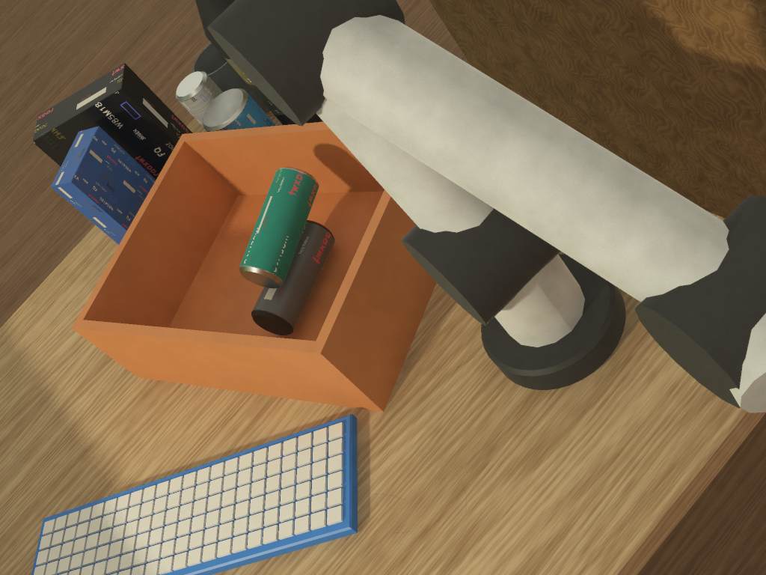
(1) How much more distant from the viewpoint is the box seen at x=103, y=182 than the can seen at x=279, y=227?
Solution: approximately 19.7 cm
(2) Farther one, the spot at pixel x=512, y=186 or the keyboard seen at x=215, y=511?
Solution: the keyboard seen at x=215, y=511
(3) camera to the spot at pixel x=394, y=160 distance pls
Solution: approximately 81.8 cm
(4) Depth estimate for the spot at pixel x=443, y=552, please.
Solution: approximately 92.7 cm
